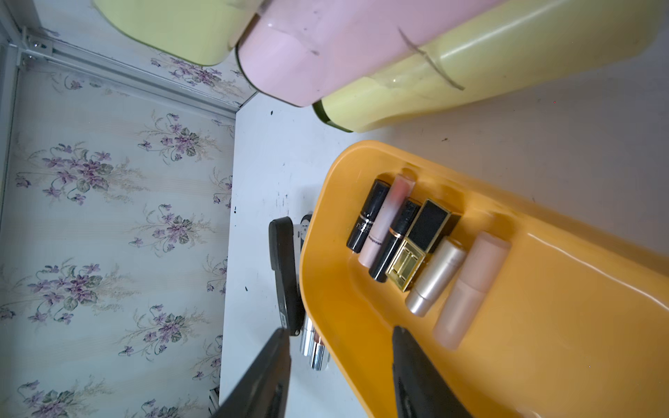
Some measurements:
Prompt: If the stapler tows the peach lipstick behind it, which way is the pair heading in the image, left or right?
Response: left

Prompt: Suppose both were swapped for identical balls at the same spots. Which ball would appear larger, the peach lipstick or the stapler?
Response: the peach lipstick

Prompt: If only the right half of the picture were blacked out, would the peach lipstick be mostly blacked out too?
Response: yes

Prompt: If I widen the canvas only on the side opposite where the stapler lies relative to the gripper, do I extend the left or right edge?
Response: right

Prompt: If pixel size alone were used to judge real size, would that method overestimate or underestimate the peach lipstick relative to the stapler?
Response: overestimate

